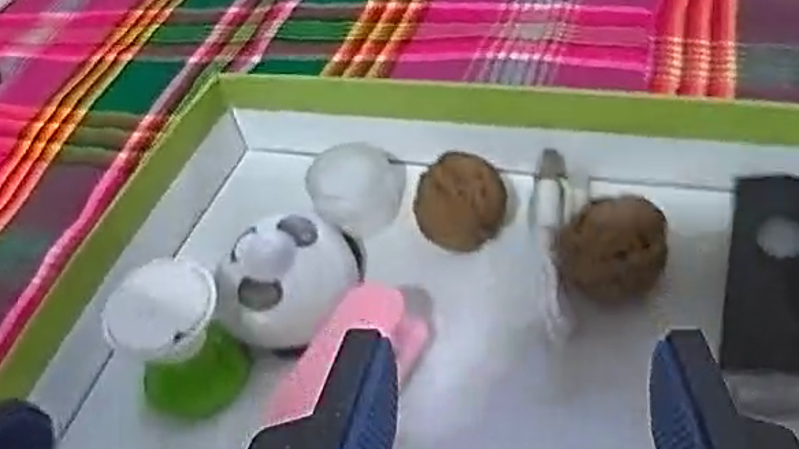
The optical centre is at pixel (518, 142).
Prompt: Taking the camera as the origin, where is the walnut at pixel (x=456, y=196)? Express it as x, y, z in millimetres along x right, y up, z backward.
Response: [-17, -15, -236]

